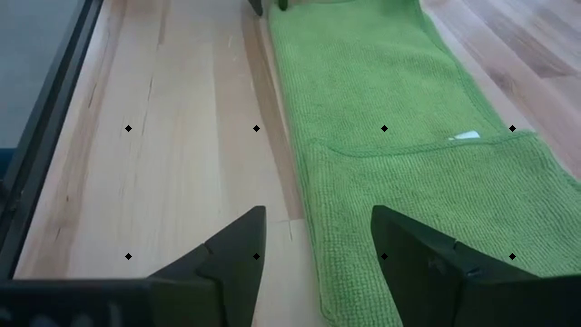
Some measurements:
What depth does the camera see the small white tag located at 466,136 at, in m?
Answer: Relative to the camera, the small white tag located at 466,136 sits at a depth of 0.197 m.
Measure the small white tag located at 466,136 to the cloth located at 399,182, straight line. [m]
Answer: The distance from the small white tag located at 466,136 to the cloth located at 399,182 is 0.065 m.
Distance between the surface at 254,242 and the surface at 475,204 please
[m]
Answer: The Euclidean distance from the surface at 254,242 to the surface at 475,204 measures 0.145 m.
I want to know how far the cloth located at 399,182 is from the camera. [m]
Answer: The distance from the camera to the cloth located at 399,182 comes out to 0.174 m.
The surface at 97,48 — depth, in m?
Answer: The z-distance from the camera to the surface at 97,48 is 0.229 m.
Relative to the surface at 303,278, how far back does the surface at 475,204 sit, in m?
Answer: Taking the surface at 303,278 as the reference, the surface at 475,204 is farther away by 0.028 m.
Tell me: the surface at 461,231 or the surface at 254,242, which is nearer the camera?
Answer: Out of the surface at 461,231 and the surface at 254,242, closest to the camera is the surface at 254,242.
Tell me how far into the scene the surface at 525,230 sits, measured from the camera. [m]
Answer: The camera is separated from the surface at 525,230 by 0.160 m.
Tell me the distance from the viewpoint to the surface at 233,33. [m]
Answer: The distance between the lens and the surface at 233,33 is 0.250 m.
